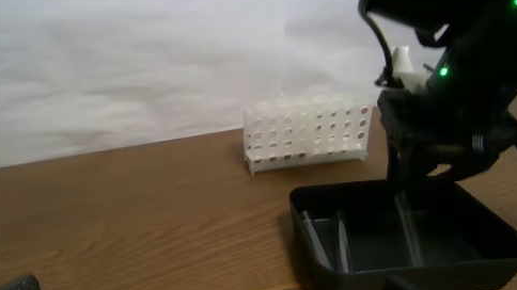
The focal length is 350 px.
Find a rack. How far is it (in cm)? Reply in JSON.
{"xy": [310, 134], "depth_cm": 49.4}
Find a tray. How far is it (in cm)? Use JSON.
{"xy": [471, 270], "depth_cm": 29.2}
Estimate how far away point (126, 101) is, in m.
0.594
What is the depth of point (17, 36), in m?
0.506
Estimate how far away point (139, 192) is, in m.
0.490
